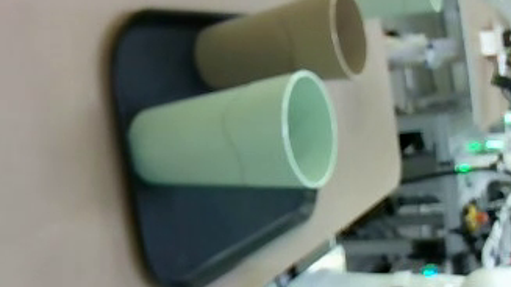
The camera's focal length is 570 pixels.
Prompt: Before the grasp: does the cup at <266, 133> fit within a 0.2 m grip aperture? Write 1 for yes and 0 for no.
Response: 1

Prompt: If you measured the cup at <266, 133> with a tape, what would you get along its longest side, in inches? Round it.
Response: It measures roughly 7 in.

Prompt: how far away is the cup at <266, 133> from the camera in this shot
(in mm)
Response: It's 389 mm away.

